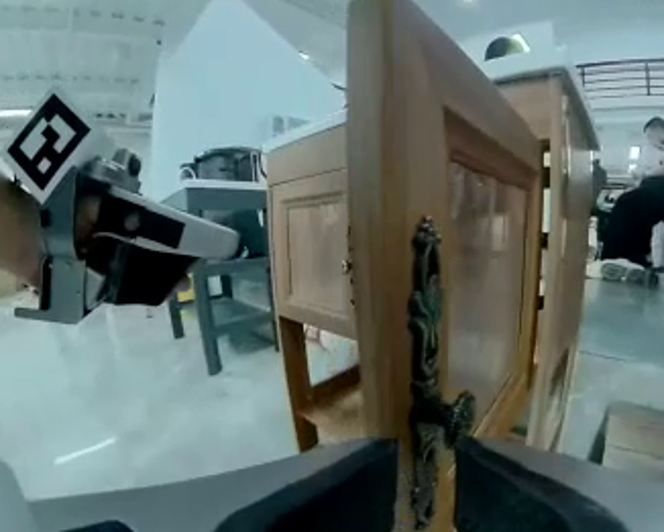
In camera coordinates, the point at [314, 418] has a depth of sixty-four centimetres.
The camera is separated from the point at [212, 316] by one hundred twenty-nine centimetres.
Comparing the point at [304, 160] and the point at [174, 172], the smaller distance from the camera belongs to the point at [304, 160].
From where the picture was taken, the point at [316, 155] is about fifty-five centimetres away.
The depth of the point at [322, 302] is fifty-eight centimetres.
